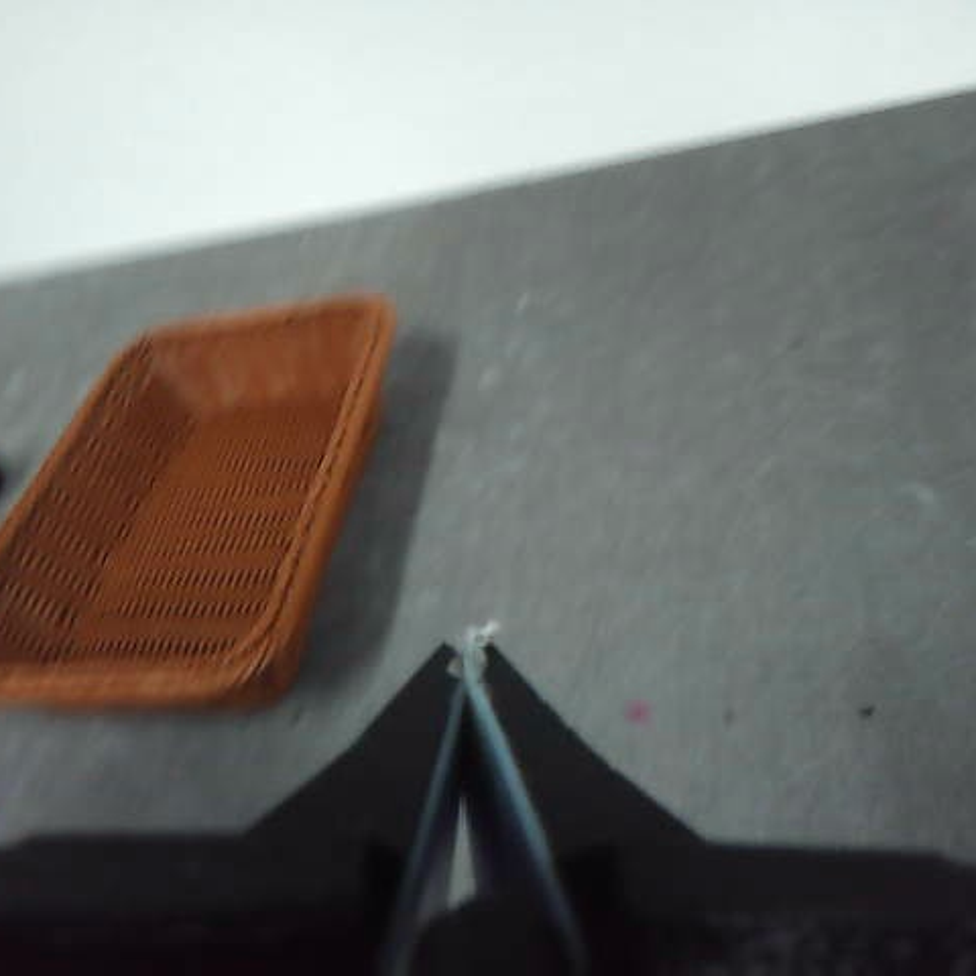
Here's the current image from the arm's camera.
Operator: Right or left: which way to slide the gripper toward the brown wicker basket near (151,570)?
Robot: From what I can see, left.
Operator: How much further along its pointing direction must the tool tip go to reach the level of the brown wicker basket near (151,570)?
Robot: 35.3 centimeters in the pointing direction.
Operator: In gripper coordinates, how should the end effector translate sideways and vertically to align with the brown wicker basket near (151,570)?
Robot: Move the gripper 18.4 centimeters to the left and 16.1 centimeters down.
